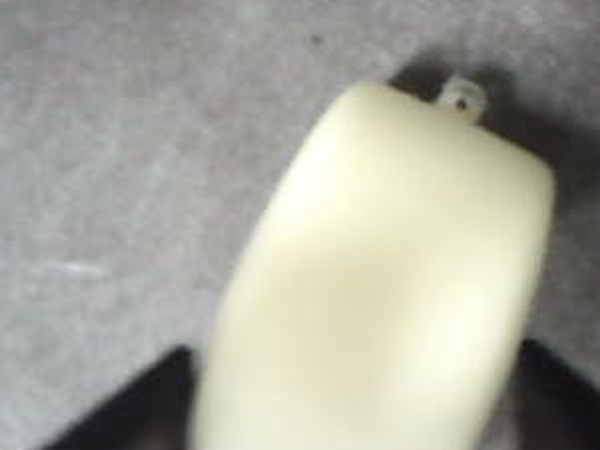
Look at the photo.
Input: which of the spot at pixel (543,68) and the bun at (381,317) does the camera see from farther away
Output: The spot at pixel (543,68).
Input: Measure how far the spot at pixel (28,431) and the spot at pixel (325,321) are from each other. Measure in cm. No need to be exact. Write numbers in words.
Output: Nine centimetres.
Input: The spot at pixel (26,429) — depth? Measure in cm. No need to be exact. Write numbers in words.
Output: Seventeen centimetres.
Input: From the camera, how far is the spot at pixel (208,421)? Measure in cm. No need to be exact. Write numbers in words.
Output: Eleven centimetres.
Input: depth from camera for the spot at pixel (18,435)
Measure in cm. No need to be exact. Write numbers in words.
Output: Seventeen centimetres.
